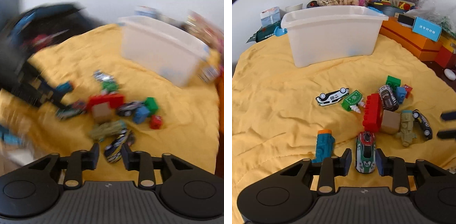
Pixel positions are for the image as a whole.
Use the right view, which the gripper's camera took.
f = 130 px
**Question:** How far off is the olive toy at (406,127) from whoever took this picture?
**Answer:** 20.7 cm

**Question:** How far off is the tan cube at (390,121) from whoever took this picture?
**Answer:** 20.0 cm

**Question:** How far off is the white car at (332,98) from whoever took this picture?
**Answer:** 22.2 cm

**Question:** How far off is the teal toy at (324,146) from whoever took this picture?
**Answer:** 16.9 cm

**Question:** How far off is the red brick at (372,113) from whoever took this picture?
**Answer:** 20.4 cm

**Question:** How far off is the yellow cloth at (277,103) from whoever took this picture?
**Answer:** 21.7 cm

